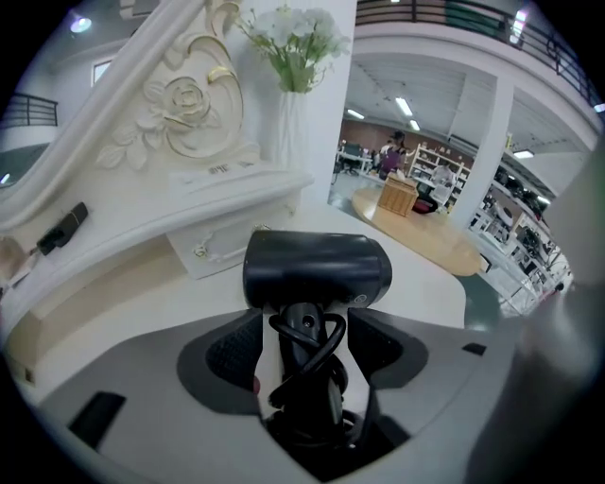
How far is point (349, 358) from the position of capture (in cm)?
11.4

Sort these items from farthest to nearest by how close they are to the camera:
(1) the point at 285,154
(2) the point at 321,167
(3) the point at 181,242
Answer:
(2) the point at 321,167, (1) the point at 285,154, (3) the point at 181,242

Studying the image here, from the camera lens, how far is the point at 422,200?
500 mm

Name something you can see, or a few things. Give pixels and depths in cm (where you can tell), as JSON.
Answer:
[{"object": "tabletop", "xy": [416, 256], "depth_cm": 22.4}, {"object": "black hair dryer", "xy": [317, 269]}]

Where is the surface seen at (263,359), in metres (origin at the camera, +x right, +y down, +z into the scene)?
(-0.034, 0.100, 0.097)

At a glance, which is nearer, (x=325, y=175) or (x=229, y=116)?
(x=229, y=116)

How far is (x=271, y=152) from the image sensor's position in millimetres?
230

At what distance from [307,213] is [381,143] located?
5.241 metres

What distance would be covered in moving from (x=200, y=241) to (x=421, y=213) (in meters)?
0.751

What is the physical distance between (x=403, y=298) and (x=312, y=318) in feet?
0.443

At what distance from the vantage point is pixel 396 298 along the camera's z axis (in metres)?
0.157

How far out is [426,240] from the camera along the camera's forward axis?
36.5 cm

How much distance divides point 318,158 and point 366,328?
41.0cm

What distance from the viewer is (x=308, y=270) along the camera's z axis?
0.103 meters

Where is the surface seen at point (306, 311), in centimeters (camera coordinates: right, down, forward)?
(0.2, 5.5, 10.3)

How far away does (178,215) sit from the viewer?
0.287 feet

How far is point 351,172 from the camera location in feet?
13.340

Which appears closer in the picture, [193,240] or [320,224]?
[193,240]
